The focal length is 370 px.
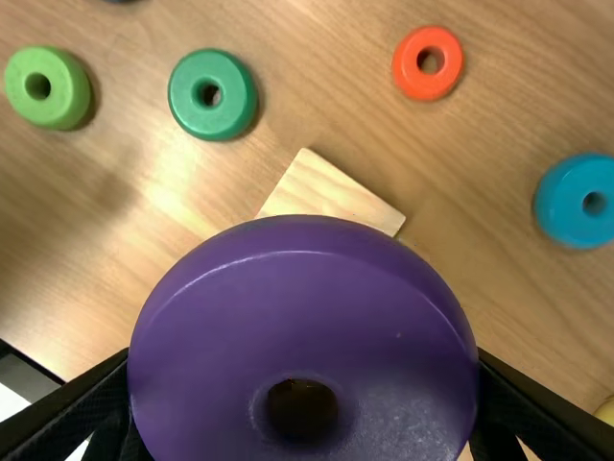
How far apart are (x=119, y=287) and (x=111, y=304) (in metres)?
0.02

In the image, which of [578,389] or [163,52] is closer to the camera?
[163,52]

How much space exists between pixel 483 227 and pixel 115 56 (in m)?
0.28

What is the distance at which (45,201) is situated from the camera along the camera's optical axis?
277 mm

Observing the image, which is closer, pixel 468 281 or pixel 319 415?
pixel 319 415

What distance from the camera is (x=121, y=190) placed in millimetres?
273

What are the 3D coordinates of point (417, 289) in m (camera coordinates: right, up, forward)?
(0.022, -0.011, 0.070)

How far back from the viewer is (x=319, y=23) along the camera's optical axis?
0.24 metres

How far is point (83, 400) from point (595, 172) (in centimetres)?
29.0

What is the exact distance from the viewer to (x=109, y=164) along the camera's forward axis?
26.9 centimetres

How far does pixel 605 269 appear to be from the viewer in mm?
267

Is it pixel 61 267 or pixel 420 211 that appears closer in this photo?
pixel 420 211

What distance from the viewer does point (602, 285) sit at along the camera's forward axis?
270 mm

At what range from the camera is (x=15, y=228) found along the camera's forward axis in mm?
282

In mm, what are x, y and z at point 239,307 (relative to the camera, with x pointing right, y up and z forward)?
(-11, -14, 69)

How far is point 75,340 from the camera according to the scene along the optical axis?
0.30 metres

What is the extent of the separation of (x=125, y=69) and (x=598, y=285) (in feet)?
1.22

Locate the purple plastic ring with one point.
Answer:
(307, 312)
